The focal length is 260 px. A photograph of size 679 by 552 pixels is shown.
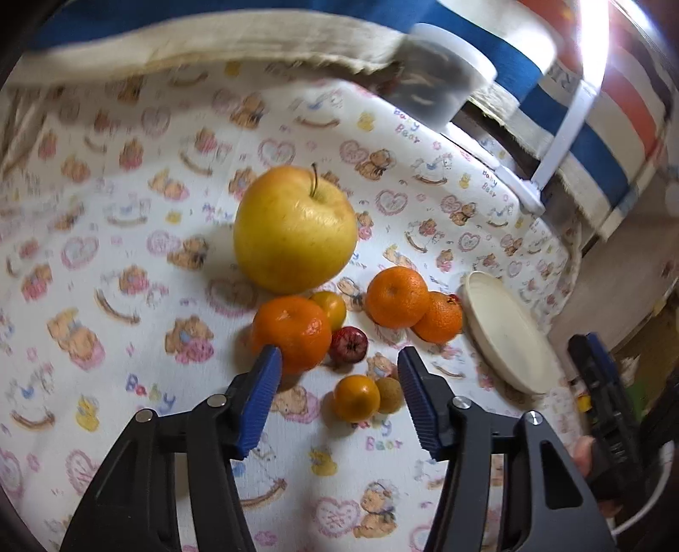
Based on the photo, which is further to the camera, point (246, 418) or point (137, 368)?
point (137, 368)

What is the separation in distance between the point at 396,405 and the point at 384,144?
0.22 m

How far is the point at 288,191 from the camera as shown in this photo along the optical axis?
147 mm

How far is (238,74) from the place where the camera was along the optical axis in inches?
6.22

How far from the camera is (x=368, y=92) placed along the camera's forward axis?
0.628 feet

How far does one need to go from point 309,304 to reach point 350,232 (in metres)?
0.06

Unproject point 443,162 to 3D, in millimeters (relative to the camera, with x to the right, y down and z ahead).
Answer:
(111, -128, 239)

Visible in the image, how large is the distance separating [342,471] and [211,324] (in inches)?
4.63

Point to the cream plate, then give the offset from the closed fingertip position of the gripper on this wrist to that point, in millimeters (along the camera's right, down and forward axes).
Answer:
[508, 339], offset (232, 41, 165)

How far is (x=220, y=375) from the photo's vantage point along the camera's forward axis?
12.8cm

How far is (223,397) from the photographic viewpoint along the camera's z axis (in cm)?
7.3

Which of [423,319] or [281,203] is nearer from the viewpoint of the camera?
[281,203]

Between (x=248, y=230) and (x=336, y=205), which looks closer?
(x=248, y=230)

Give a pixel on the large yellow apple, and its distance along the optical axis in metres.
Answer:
(294,228), 0.143 metres

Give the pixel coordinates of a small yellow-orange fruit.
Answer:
[329, 308]

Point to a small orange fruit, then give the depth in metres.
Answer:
[356, 398], 0.133 metres

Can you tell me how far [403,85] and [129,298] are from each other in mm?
300

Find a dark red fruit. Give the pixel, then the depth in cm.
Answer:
(349, 345), 16.1 cm

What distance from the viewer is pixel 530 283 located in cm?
37.9

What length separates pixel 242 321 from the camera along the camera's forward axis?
0.520 ft

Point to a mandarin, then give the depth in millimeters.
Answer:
(292, 330), 130 millimeters

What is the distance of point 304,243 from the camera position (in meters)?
0.15

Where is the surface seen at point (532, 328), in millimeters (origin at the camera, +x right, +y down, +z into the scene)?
(311, 71, 328)
